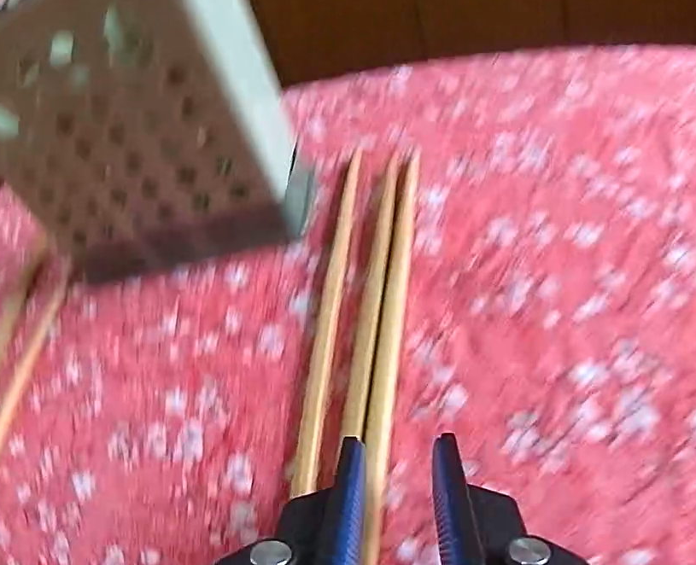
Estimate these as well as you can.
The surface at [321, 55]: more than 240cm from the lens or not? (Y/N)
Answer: N
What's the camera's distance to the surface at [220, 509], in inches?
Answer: Approx. 6.1in
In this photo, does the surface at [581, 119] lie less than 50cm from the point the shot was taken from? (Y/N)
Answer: Y
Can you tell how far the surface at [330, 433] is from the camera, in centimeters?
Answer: Approx. 16.2cm
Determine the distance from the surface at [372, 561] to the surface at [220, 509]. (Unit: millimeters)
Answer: Approx. 54mm
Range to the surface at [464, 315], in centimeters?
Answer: Approx. 17.9cm
